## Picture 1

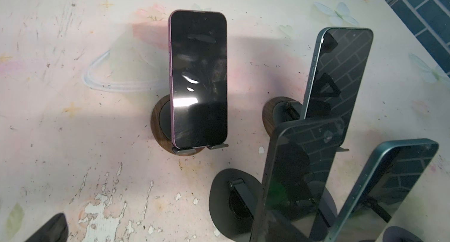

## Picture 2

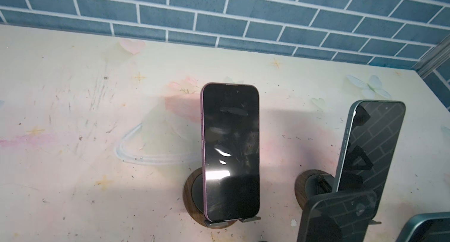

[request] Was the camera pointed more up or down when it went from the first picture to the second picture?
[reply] Up.
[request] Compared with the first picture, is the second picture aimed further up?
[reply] Yes.
